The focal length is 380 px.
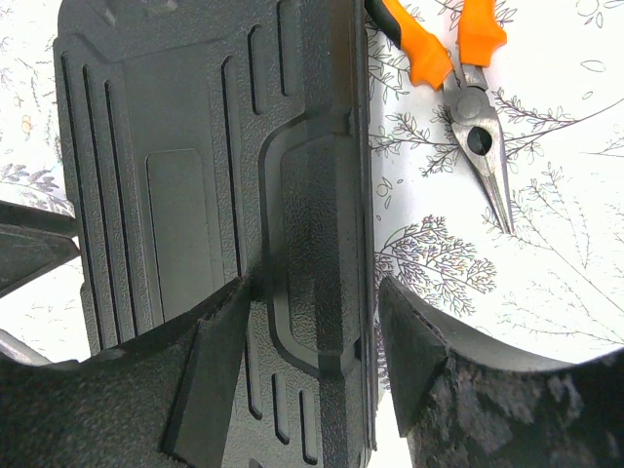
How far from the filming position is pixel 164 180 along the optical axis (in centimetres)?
15.7

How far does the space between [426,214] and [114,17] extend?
0.160 metres

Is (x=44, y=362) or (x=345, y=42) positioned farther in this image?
(x=44, y=362)

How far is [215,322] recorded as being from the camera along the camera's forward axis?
10.0cm

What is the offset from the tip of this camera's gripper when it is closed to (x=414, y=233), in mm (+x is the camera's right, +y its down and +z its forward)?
(50, -21, 39)

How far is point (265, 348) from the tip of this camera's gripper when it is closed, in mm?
30

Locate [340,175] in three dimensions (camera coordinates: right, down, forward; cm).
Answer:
(0.9, -2.1, 12.9)

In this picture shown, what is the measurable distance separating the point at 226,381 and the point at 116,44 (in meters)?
0.141

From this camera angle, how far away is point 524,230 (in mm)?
170

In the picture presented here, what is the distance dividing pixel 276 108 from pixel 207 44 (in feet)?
0.123

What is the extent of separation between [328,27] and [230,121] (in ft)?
0.151

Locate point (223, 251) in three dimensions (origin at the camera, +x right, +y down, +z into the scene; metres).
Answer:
(-0.036, 0.005, 0.150)

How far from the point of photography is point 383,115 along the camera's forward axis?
0.185 m

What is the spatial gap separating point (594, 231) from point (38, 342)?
396 millimetres

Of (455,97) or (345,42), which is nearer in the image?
(345,42)

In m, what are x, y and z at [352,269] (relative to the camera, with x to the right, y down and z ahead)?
(0.013, 0.011, 0.139)

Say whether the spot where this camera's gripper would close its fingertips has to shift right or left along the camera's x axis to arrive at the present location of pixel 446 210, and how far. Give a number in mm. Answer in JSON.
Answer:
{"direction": "right", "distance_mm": 63}

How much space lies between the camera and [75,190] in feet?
0.593

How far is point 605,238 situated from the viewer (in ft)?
0.520

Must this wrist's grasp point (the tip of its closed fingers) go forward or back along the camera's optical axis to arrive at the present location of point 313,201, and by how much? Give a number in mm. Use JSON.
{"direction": "back", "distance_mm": 19}

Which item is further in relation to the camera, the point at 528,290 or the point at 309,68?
the point at 528,290

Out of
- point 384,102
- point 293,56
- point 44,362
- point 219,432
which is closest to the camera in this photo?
point 219,432

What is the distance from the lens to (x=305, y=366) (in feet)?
0.463

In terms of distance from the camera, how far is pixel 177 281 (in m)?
0.163

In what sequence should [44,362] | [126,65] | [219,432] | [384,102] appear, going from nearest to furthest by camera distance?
[219,432] → [126,65] → [384,102] → [44,362]

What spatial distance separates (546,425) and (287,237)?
0.332ft

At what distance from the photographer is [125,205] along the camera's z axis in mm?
169
